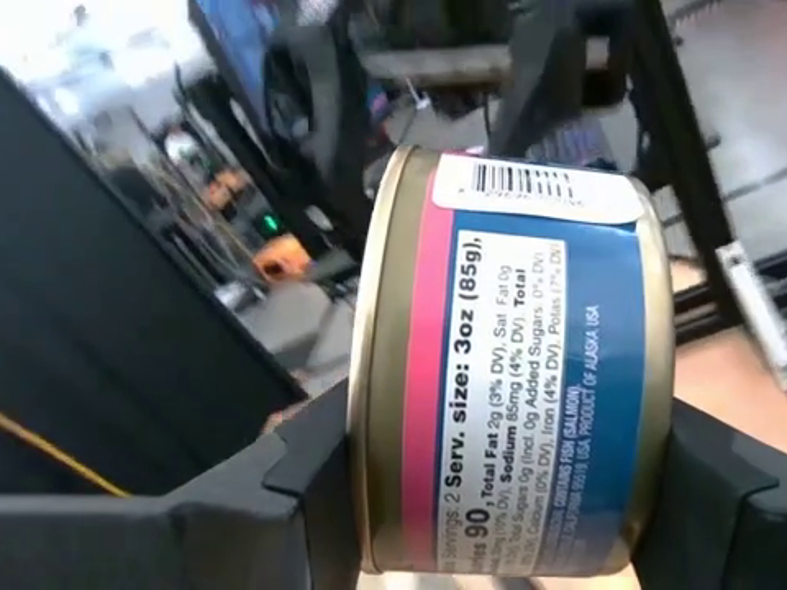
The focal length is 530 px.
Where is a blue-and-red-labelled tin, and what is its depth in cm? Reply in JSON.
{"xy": [510, 400], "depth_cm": 7.3}
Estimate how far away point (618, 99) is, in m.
0.252
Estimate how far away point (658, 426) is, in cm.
7.4
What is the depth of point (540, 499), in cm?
7.6
